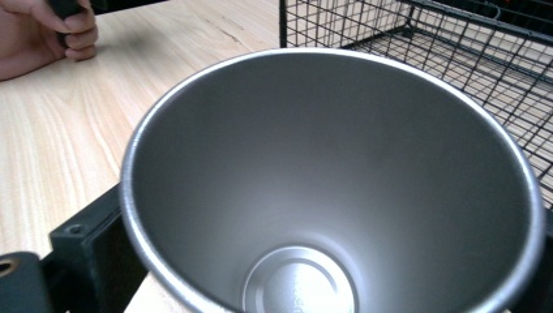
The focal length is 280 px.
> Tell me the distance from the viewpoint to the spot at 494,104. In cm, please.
26 centimeters
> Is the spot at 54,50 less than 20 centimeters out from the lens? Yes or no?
no
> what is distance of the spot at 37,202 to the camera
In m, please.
0.19 meters
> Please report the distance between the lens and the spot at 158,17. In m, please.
0.41 meters
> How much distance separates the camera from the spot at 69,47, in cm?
31 centimeters
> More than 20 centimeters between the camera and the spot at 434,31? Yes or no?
yes
